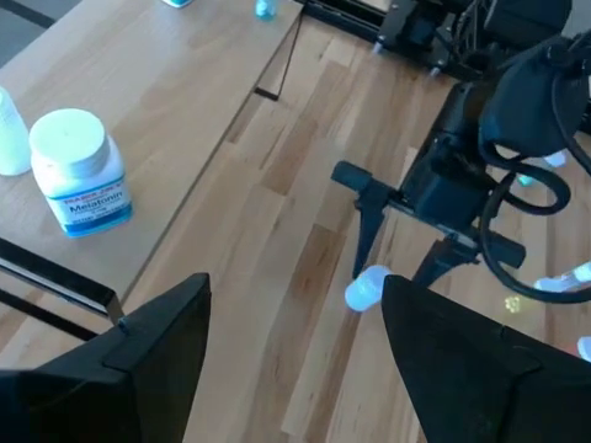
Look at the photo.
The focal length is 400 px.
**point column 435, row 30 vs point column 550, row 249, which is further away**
Looks like point column 435, row 30.

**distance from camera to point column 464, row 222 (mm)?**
It's roughly 349 mm from the lens.

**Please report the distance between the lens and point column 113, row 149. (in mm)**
Approximately 232 mm.

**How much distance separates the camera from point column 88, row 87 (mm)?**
About 334 mm from the camera.

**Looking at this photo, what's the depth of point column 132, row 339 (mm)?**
Roughly 66 mm from the viewpoint.

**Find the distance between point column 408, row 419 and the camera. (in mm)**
Approximately 412 mm.

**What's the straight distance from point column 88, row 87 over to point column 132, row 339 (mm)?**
337 mm or so.

